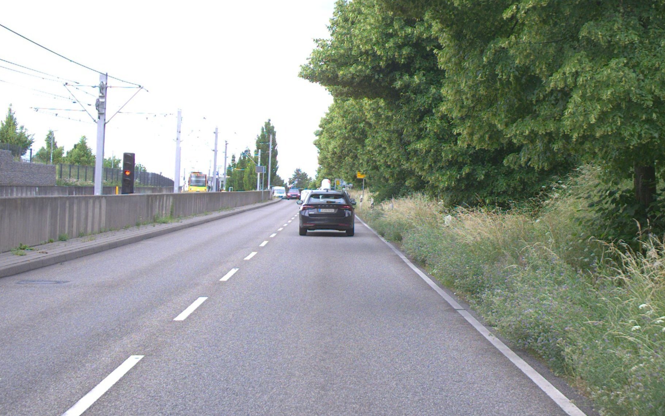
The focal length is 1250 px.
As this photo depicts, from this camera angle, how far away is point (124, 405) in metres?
8.75

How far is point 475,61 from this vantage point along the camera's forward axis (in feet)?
59.9

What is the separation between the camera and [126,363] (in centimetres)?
1082

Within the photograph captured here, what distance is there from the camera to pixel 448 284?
20.4m

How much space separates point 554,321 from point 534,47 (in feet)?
17.8

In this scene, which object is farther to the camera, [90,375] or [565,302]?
[565,302]

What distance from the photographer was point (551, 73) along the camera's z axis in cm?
1497

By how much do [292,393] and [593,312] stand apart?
8.46 feet

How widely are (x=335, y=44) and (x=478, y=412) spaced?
22682 mm

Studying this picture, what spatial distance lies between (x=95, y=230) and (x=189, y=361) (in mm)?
20697

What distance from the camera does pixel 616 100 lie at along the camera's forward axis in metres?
13.7

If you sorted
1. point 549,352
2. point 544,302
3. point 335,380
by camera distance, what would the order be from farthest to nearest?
point 544,302, point 549,352, point 335,380

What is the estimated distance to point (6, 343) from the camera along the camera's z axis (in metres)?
12.1

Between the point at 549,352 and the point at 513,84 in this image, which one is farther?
the point at 513,84

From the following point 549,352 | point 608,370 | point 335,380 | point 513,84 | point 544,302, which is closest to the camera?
point 608,370

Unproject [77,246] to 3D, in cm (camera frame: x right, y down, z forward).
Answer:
(-547, 83, 2690)

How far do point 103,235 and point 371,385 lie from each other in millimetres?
23257

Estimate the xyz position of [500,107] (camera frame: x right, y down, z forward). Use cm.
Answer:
(247, -148, 1851)

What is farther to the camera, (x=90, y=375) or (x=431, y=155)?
(x=431, y=155)

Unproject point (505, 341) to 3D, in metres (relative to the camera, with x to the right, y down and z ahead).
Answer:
(1.76, 1.35, 12.79)

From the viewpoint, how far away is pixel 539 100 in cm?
1632

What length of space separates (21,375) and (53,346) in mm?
1811

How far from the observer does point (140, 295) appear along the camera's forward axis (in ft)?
57.6
